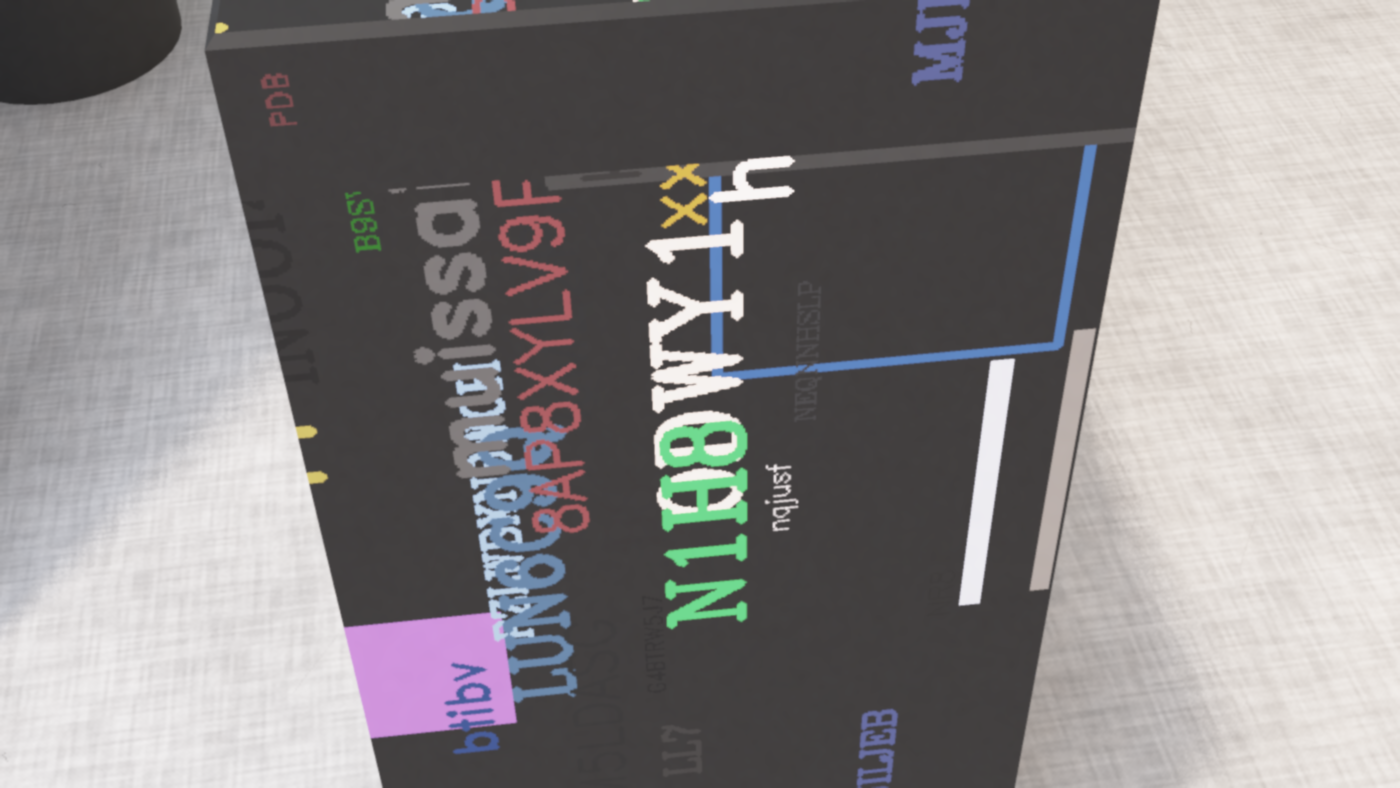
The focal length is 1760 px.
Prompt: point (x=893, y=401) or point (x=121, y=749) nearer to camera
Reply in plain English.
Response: Point (x=893, y=401) is closest.

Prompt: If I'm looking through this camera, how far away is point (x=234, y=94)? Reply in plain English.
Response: 120 millimeters or so.

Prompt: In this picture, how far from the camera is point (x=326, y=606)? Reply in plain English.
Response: 318 millimeters.

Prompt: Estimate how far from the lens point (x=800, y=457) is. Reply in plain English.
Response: Maybe 151 millimeters.

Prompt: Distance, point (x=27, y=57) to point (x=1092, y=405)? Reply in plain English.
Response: Close to 267 millimeters.

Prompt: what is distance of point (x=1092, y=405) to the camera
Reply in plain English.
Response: It's roughly 353 millimeters from the lens.

